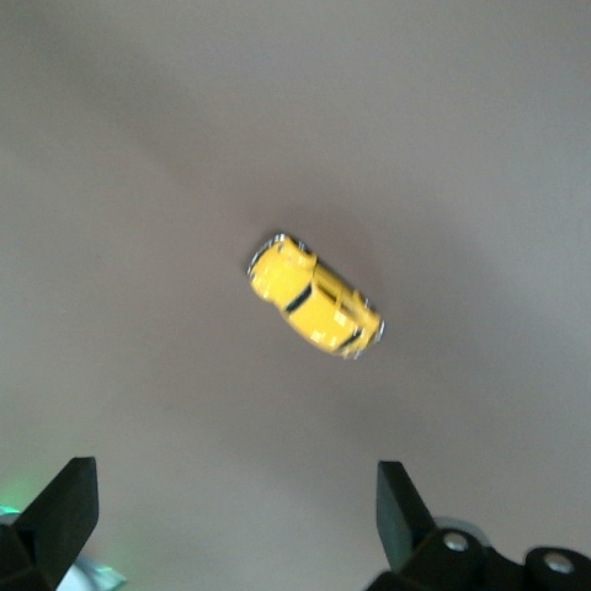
Teleop here, how wide is the car seen at (331, 314) so I can set the jaws, in centimeters? Leave out the unit. Answer: 5.2
Length of the car seen at (331, 314), in centimeters? Leave out the unit. Answer: 11.0
